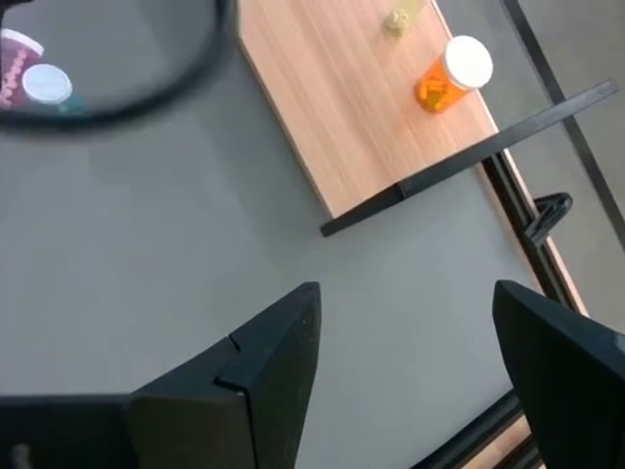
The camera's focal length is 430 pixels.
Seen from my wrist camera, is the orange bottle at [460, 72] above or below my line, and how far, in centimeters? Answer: 5.6 up
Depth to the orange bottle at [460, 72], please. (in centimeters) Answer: 34.4
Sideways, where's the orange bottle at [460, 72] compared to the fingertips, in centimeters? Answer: 5.6 to the right
